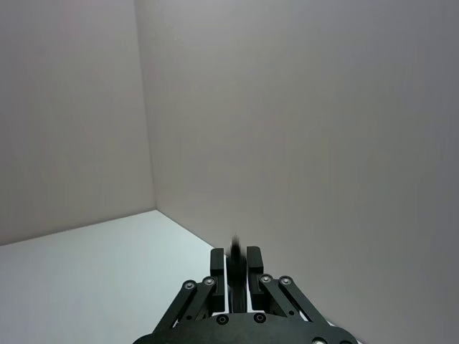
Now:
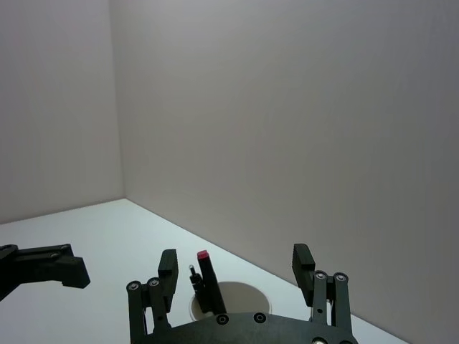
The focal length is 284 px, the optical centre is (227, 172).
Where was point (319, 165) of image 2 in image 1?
[370, 176]
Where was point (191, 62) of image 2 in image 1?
[212, 59]
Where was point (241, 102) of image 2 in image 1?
[269, 100]
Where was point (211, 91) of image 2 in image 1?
[235, 90]
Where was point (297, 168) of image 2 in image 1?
[341, 180]
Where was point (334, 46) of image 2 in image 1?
[388, 14]
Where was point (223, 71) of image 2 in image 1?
[247, 65]
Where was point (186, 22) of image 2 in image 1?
[205, 14]
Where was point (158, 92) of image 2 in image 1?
[181, 96]
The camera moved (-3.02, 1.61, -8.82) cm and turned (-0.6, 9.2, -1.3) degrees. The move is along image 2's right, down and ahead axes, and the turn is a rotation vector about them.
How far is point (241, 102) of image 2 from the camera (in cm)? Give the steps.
In image 1: (269, 100)
Lens distortion: small
With the camera's turn undone = (269, 100) rotated by (0.6, -9.2, 1.3) degrees = (225, 98)
Parallax in x = 225 − 241 = -16 px
Pixels from centre = 225 − 227 = -2 px
Depth = (focal length × move right − pixels from centre × move ahead) ÷ parallax = (284 × (-3.02) − (-2) × (-8.82)) ÷ (-16) = (-857.68 − 17.64) ÷ (-16) = -875.32 ÷ (-16) = 54.7 cm
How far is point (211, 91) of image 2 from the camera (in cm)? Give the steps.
In image 1: (235, 90)
Lens distortion: small
With the camera's turn undone = (235, 90) rotated by (0.6, -9.2, 1.3) degrees = (191, 86)
Parallax in x = 191 − 211 = -20 px
Pixels from centre = 191 − 227 = -36 px
Depth = (focal length × move right − pixels from centre × move ahead) ÷ parallax = (284 × (-3.02) − (-36) × (-8.82)) ÷ (-20) = (-857.68 − 317.52) ÷ (-20) = -1175.2 ÷ (-20) = 58.8 cm
